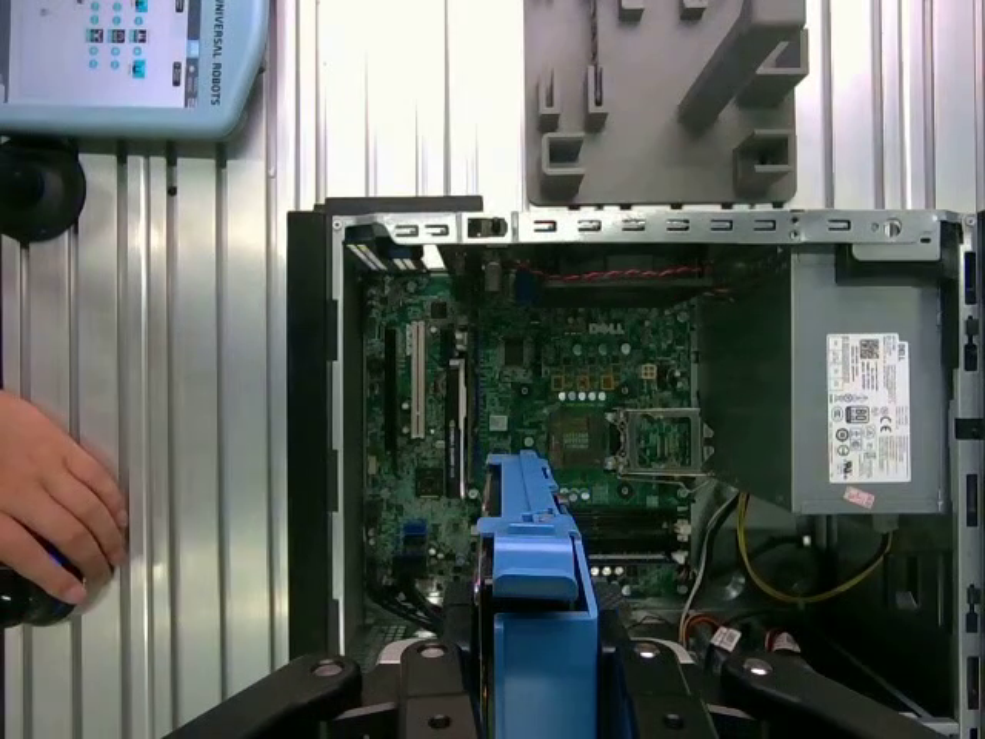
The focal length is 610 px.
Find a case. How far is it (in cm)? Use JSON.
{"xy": [311, 464], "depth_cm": 30.3}
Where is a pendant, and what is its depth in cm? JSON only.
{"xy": [131, 70], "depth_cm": 45.3}
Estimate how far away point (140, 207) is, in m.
0.483
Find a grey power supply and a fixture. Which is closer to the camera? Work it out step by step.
Grey power supply: pixel (870, 387), depth ~ 31.5 cm
Fixture: pixel (662, 108), depth ~ 47.1 cm
Comparison: 31.5 < 47.1
Answer: grey power supply
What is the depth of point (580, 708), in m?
0.123
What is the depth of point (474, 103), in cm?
48.1
